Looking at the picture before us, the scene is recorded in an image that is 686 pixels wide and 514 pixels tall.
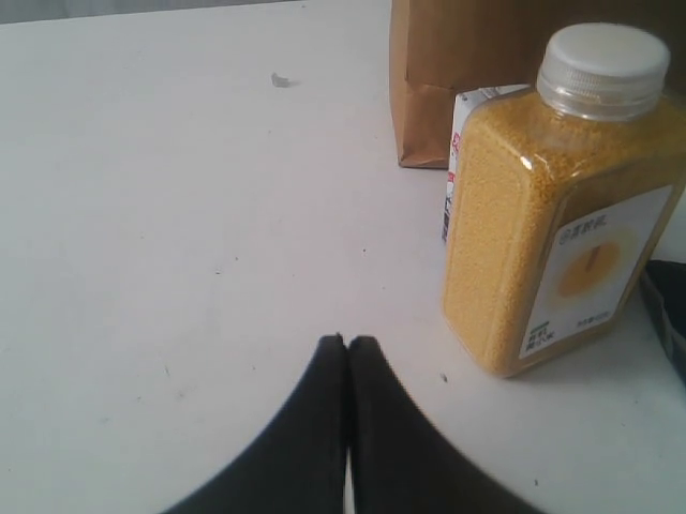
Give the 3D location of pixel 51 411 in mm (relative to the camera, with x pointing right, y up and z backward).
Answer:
(-140, -86, -257)

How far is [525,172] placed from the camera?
0.185 meters

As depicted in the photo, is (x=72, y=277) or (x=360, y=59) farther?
(x=360, y=59)

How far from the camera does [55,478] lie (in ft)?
0.763

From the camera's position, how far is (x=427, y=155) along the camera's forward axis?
383 mm

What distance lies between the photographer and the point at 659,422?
24.2cm

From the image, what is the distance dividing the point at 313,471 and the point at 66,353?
260 mm

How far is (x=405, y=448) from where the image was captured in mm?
74

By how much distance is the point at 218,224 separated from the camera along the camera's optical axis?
1.178ft

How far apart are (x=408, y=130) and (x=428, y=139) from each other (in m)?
0.015

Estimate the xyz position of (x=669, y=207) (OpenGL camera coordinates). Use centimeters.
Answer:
(13.4, 1.1, -21.8)

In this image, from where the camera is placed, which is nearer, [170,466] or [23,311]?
[170,466]

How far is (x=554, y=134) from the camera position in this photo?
18.8cm

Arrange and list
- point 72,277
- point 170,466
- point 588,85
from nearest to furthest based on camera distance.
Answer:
1. point 588,85
2. point 170,466
3. point 72,277

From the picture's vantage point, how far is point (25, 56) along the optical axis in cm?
57.3

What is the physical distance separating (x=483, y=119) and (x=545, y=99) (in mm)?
22

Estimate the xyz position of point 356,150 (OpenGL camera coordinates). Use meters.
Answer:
(0.012, 0.066, -0.417)

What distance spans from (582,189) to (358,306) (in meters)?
0.149

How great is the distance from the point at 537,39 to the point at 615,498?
235 millimetres

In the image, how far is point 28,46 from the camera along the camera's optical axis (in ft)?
1.939

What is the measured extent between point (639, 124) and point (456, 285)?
10.8cm

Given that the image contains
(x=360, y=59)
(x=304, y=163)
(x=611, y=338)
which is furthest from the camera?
(x=360, y=59)

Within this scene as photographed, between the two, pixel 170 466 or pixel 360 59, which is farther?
pixel 360 59
